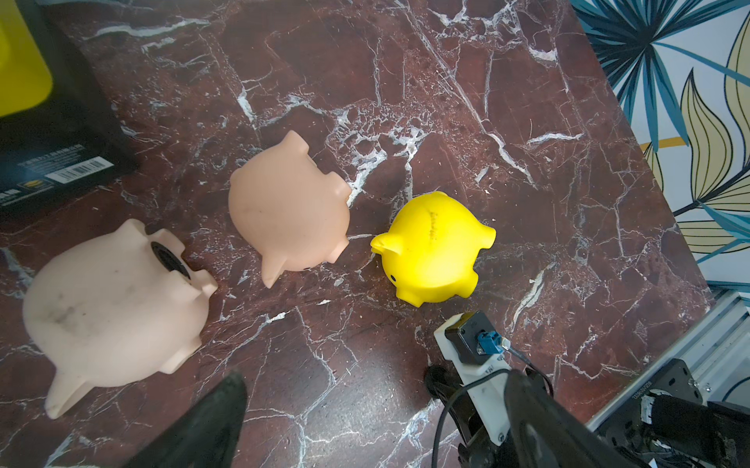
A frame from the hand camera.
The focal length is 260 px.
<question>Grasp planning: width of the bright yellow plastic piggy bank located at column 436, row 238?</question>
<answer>10.3 cm</answer>
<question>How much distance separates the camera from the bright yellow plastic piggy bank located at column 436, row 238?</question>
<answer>25.4 cm</answer>
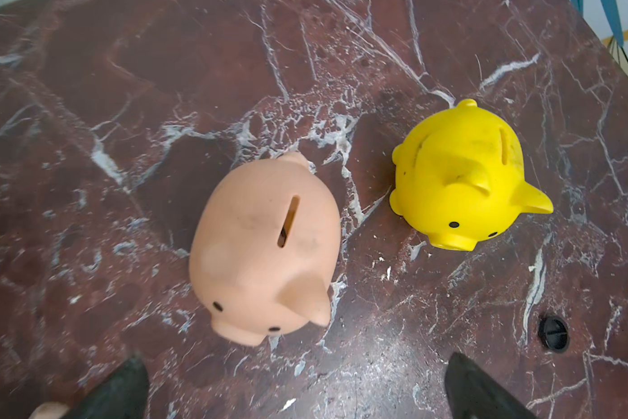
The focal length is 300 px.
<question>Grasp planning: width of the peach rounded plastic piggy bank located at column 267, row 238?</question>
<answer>9.9 cm</answer>
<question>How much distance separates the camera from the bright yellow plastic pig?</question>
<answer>23.1 cm</answer>
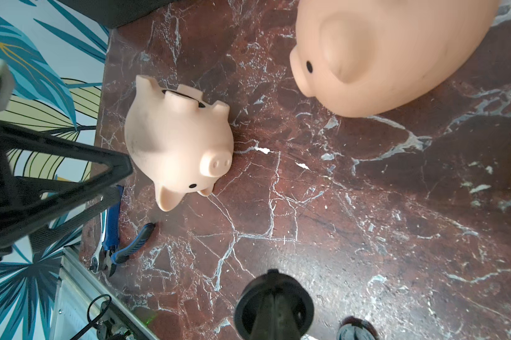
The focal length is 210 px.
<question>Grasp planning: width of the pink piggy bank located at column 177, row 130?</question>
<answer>10.9 cm</answer>
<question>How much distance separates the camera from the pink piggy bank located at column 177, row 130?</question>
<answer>19.4 cm</answer>
